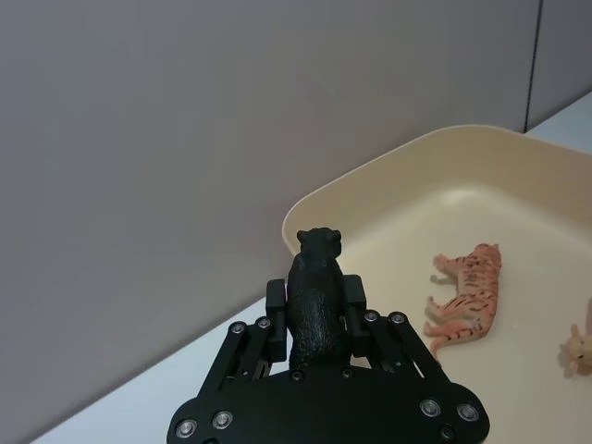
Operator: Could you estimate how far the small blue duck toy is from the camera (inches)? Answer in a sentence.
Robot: I don't see the small blue duck toy anywhere in the frame.
